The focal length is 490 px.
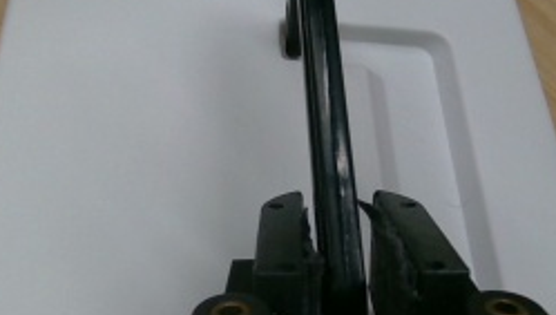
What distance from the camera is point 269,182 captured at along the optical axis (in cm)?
13.8

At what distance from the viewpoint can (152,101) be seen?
14.9cm

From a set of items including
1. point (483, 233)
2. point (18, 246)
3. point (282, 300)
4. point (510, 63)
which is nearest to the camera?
point (282, 300)

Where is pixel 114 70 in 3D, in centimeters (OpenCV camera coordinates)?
(-4.9, -2.6, 15.1)

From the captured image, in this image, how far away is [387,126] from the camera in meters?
0.161

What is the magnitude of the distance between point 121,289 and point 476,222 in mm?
106

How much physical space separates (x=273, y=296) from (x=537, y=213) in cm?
11.4

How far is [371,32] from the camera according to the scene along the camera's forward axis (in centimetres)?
17.3

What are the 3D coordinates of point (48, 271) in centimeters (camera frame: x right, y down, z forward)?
(-5.8, 2.9, 12.3)

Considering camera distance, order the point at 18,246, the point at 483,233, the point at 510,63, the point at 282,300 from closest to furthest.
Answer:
1. the point at 282,300
2. the point at 18,246
3. the point at 483,233
4. the point at 510,63

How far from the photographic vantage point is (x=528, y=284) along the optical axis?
0.138m

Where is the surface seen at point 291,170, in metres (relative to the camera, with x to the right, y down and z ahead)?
(0.004, 0.004, 0.143)

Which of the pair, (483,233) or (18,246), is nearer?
(18,246)

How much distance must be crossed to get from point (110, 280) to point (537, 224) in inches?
5.00

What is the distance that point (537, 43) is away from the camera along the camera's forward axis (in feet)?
0.713

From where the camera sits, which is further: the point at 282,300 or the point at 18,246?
the point at 18,246

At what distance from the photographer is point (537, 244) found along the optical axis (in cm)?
14.5

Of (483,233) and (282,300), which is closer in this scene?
(282,300)

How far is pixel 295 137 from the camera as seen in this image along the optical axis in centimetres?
15.3

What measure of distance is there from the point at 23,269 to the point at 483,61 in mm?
160

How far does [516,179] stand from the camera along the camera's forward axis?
0.504 ft

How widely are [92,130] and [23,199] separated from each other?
0.026 metres
